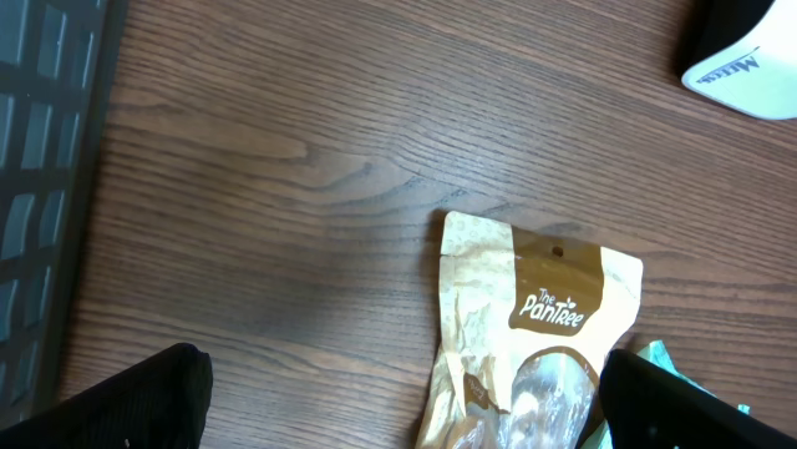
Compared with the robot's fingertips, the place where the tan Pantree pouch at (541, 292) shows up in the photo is higher.
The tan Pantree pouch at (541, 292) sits 6 in from the gripper's fingertips.
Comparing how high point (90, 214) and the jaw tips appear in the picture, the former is higher.
